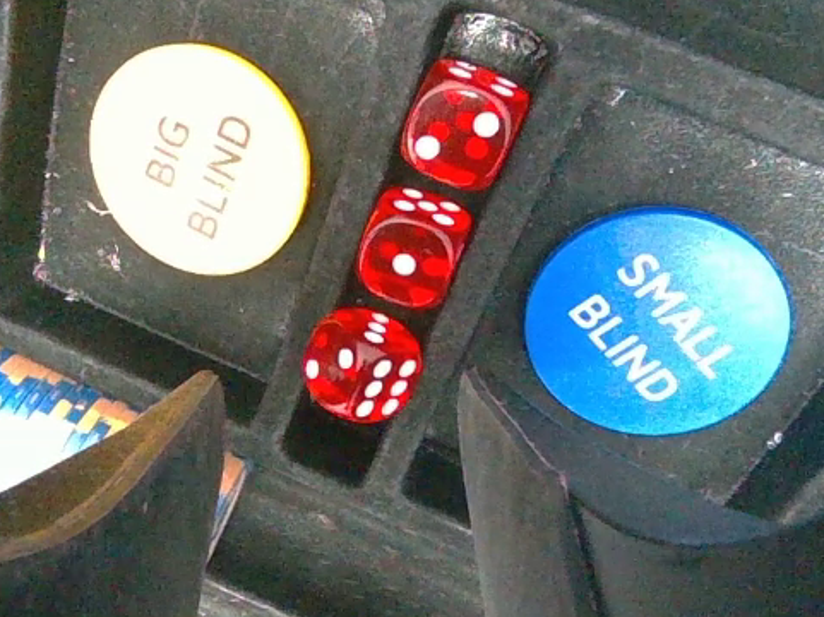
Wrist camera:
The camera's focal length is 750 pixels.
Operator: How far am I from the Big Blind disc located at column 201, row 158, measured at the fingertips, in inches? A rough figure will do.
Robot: approx. 2 in
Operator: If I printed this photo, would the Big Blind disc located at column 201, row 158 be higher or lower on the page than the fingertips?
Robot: higher
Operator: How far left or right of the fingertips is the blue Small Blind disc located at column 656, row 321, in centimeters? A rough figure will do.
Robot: right 6 cm
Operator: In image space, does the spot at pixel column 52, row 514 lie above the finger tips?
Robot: no
